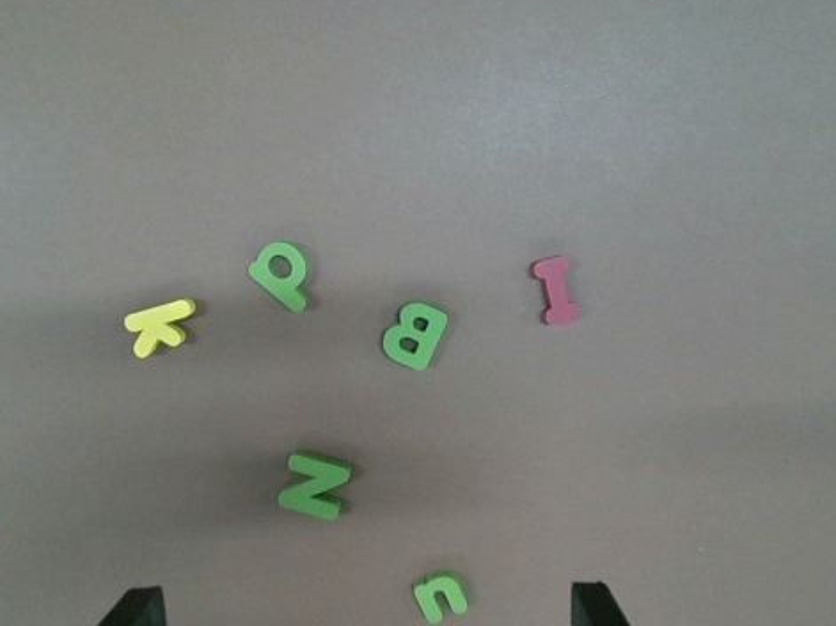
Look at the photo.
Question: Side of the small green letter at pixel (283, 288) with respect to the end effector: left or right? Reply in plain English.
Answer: For alignment with the small green letter at pixel (283, 288), the direction of travel is left.

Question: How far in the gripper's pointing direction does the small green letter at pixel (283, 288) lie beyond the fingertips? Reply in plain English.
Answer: Looking down the gripper's axis, the fingertips are behind the small green letter at pixel (283, 288) by 0.173 meters.

